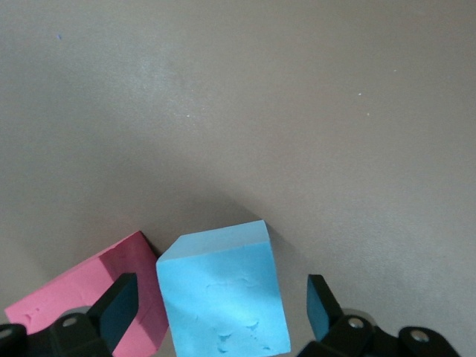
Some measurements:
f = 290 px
Sweeping the gripper from the image's left edge toward its right edge, which object does it meet first, the light blue foam cube at <223, 298> or the pink foam block at <82, 287>?
A) the pink foam block
B) the light blue foam cube
Answer:
A
If you cut the photo vertically between the light blue foam cube at <223, 298> and the pink foam block at <82, 287>, would the pink foam block at <82, 287> be on the right-hand piece?
A) yes
B) no
Answer:
B
